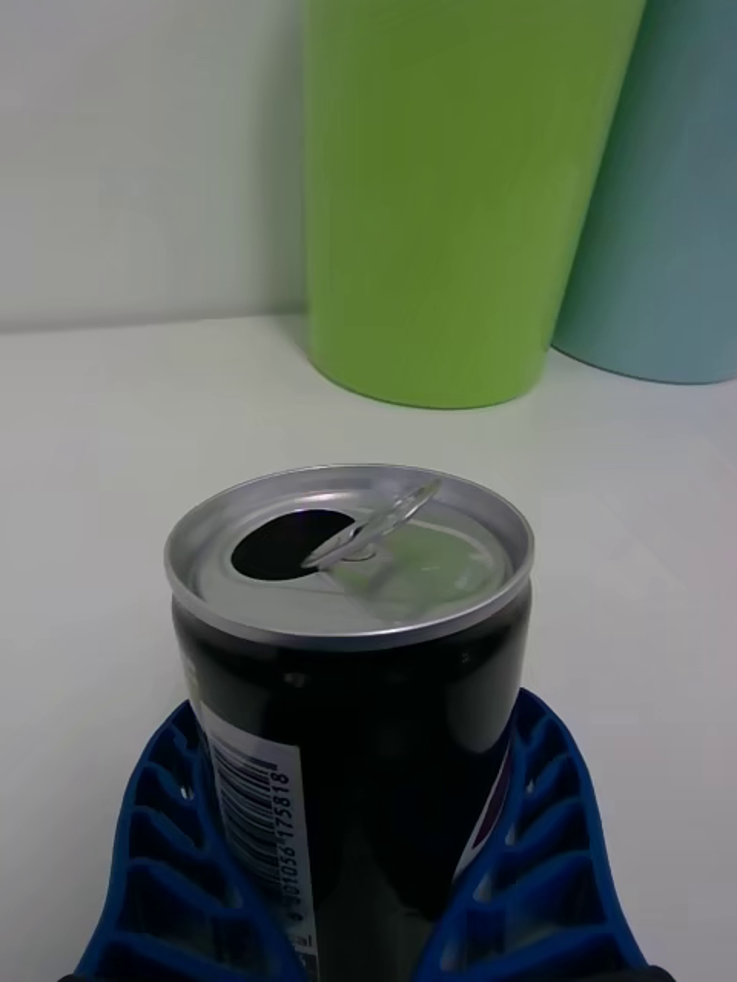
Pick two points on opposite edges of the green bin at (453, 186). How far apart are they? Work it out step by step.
Real size ≈ 14.4 cm
Edges: (304, 204), (587, 204)
Size in the image = 587 − 304 = 283 px
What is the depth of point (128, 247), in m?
0.37
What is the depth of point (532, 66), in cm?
23.9
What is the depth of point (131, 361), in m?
0.36
